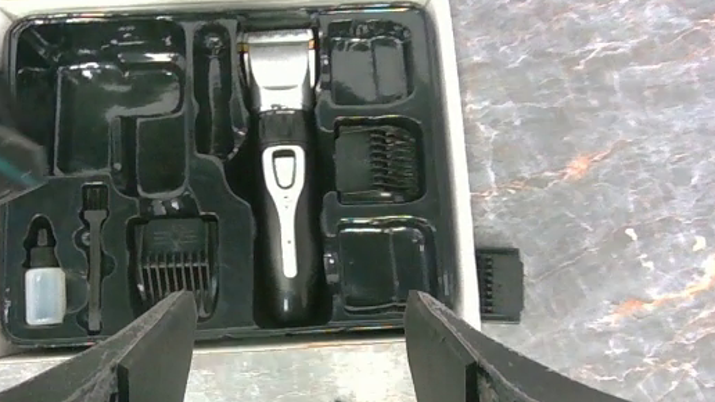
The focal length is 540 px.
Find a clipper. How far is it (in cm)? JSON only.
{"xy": [279, 56], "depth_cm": 33.1}
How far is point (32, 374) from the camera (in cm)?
34.3
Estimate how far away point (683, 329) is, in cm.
35.6
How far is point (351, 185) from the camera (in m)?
0.317
